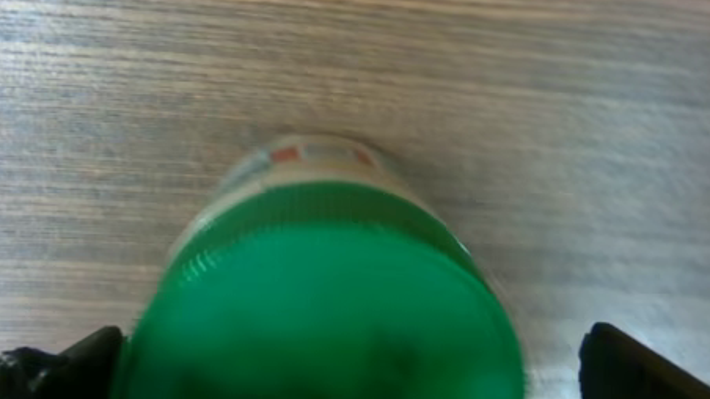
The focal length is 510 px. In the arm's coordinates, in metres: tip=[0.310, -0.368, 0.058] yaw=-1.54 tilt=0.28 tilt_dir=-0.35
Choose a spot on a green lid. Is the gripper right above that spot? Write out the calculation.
Green lid: at (321, 346)
Going straight down, the gripper lands at: (354, 355)
Gap right in the picture ≈ -0.007 m
Gap up in the picture ≈ 0.013 m
Picture right, in the arm's axes = (cos(yaw), sin(yaw)) = (cos(-1.54), sin(-1.54)) = (0.031, -1.000)
Picture up, in the arm's axes = (-sin(yaw), cos(yaw)) = (1.000, 0.031)
Move = gap right * picture right + gap up * picture up = -0.007 * (0.031, -1.000) + 0.013 * (1.000, 0.031) = (0.013, 0.007) m
New position = tip + move = (0.310, -0.368) + (0.013, 0.007) = (0.323, -0.361) m
Length of the move = sqrt(0.013^2 + 0.007^2) = 0.015 m
Lined up (within 0.02 m)? 0.015 < 0.02, so yes
